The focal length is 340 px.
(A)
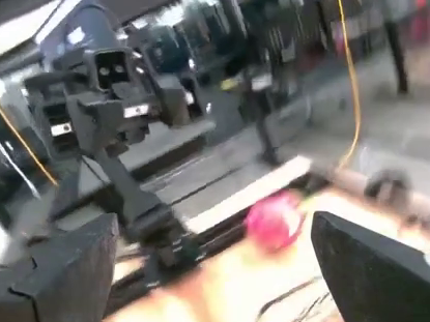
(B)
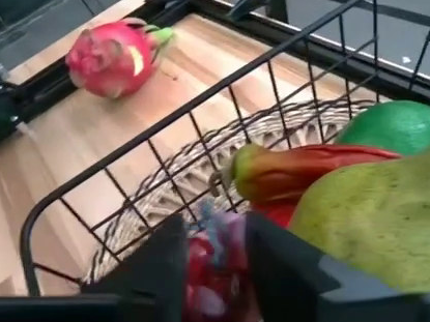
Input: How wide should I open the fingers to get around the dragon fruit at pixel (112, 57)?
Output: About 9.2 centimetres
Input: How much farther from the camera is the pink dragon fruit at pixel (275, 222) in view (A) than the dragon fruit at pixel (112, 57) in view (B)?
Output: 18.8 centimetres
